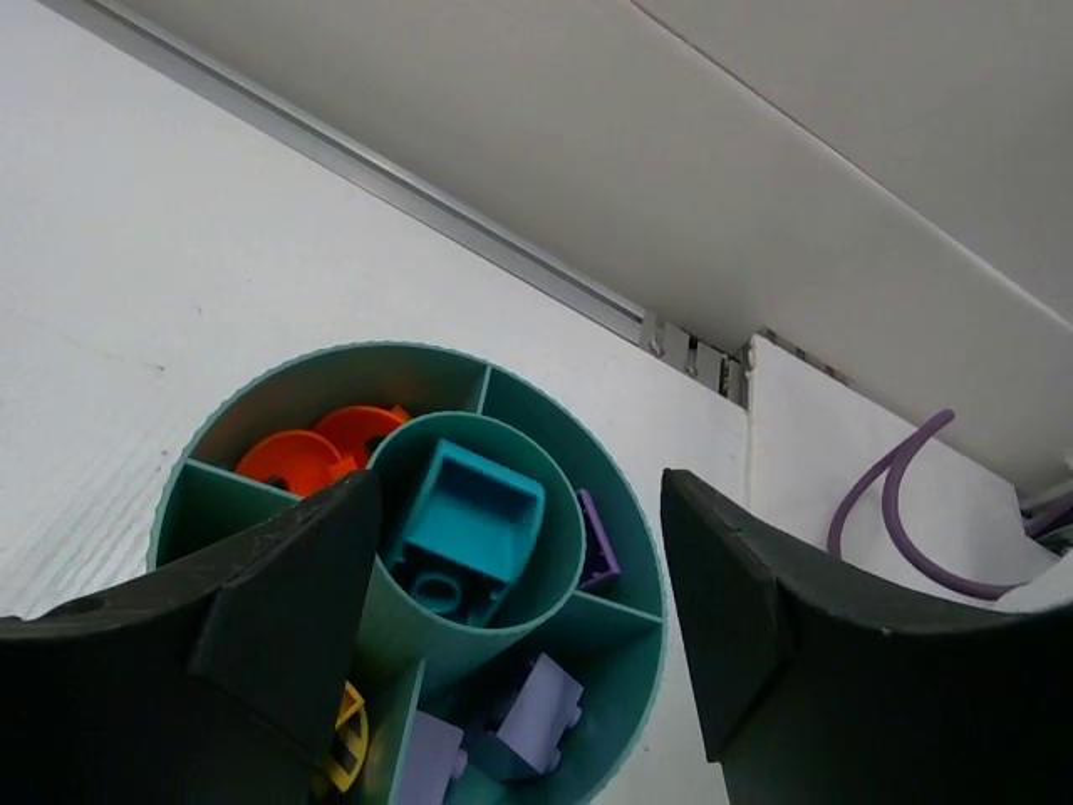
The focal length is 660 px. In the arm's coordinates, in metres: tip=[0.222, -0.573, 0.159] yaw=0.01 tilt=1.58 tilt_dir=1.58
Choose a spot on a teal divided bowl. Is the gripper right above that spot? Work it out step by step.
Teal divided bowl: at (419, 661)
Spot straight below the gripper: (467, 543)
Offset right in the image ≈ -0.004 m
Offset up in the image ≈ -0.026 m
Image right, in the arm's axes = (cos(yaw), sin(yaw)) = (cos(0.01), sin(0.01)) = (1.000, 0.010)
Image up, in the arm's axes = (-sin(yaw), cos(yaw)) = (-0.010, 1.000)
Move = offset right × image right + offset up × image up = -0.004 × (1.000, 0.010) + (-0.026) × (-0.010, 1.000) = (-0.004, -0.026) m
Goal = tip + move = (0.222, -0.573) + (-0.004, -0.026) = (0.218, -0.599) m
Distance to move = √((-0.004)² + (-0.026)²) = 0.026 m
Lined up (within 0.02 m)? 0.026 ≥ 0.02, so no
